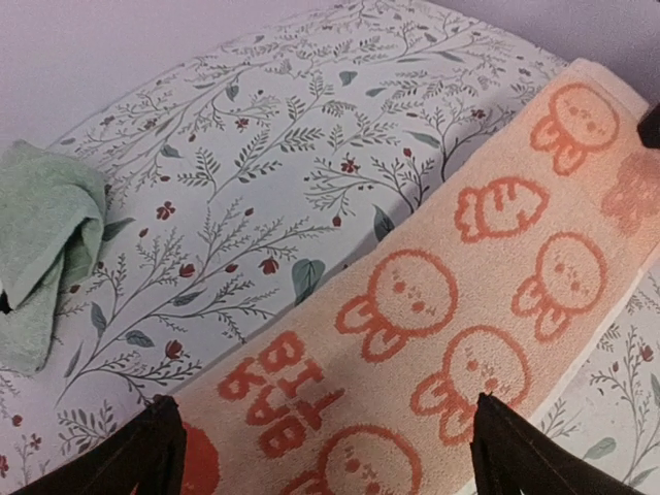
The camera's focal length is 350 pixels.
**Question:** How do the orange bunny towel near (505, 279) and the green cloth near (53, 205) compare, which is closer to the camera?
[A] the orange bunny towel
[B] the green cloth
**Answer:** A

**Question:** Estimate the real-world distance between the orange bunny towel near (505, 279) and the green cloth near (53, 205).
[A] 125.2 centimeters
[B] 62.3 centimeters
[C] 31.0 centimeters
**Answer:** C

